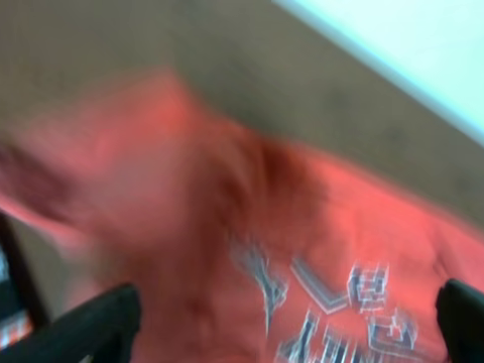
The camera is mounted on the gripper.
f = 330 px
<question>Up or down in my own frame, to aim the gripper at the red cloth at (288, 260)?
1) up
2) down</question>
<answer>2) down</answer>
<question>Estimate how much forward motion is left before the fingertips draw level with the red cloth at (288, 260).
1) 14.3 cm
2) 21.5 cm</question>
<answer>1) 14.3 cm</answer>
